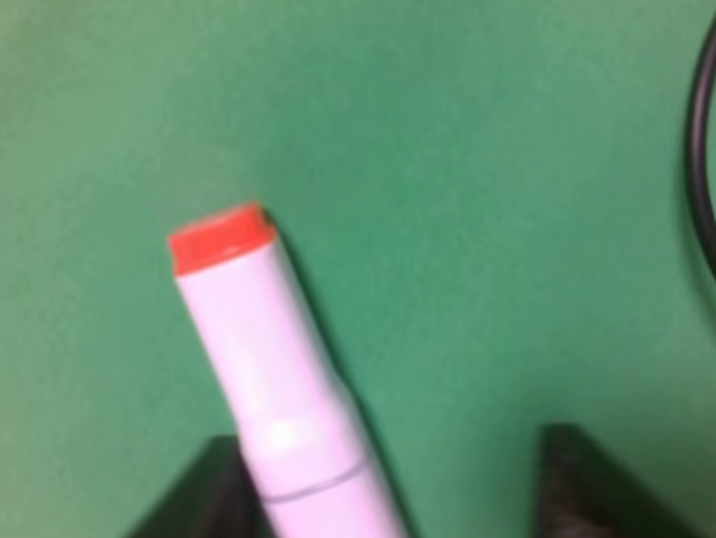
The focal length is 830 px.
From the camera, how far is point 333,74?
11.7 cm

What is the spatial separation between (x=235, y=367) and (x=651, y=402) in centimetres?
6.5

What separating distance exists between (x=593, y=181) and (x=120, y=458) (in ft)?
0.271

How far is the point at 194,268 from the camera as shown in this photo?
0.108 m

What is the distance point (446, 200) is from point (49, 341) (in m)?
0.062

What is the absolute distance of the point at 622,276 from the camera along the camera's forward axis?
125 mm

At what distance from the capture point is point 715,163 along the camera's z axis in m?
0.122

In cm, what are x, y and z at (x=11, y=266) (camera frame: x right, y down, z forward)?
(-5.0, 0.0, 12.2)

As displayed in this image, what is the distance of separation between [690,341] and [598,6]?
0.052 metres

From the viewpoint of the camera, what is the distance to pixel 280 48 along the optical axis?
0.116m

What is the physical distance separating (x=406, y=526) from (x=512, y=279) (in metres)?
0.043

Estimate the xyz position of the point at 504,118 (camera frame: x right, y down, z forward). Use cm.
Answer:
(2.1, -2.2, 11.9)

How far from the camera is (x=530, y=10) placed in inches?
4.58

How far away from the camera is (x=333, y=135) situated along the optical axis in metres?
0.119

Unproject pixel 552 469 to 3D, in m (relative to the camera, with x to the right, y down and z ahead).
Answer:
(0.027, 0.028, 0.115)

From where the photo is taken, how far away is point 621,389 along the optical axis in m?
0.129

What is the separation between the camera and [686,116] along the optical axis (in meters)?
0.120

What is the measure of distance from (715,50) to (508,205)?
3.4 centimetres
